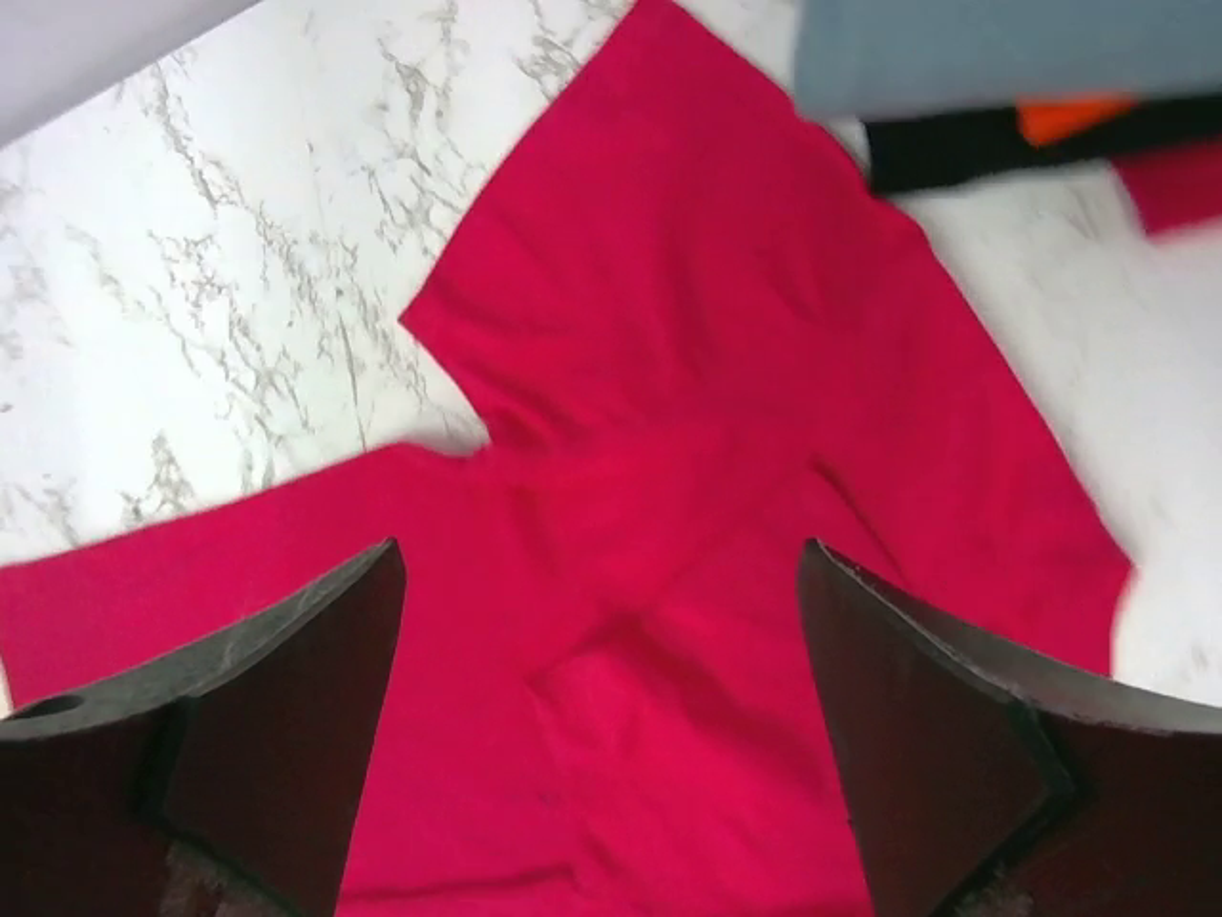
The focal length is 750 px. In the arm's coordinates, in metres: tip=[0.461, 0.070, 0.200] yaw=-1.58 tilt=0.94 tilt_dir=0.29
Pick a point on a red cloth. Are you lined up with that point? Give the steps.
Red cloth: at (1173, 186)
Spot straight below the gripper: (761, 513)
Error right in the picture: about 0.146 m
Error up in the picture: about 0.115 m
Picture right, in the arm's axes = (cos(yaw), sin(yaw)) = (cos(-1.58), sin(-1.58)) = (-0.009, -1.000)
Picture up, in the arm's axes = (-sin(yaw), cos(yaw)) = (1.000, -0.009)
Move = error right * picture right + error up * picture up = 0.146 * (-0.009, -1.000) + 0.115 * (1.000, -0.009) = (0.114, -0.147) m
Goal = tip + move = (0.461, 0.070) + (0.114, -0.147) = (0.575, -0.077) m
Distance to move = sqrt(0.114^2 + (-0.147)^2) = 0.186 m
Lined up (within 0.02 m)? 0.186 >= 0.02, so no
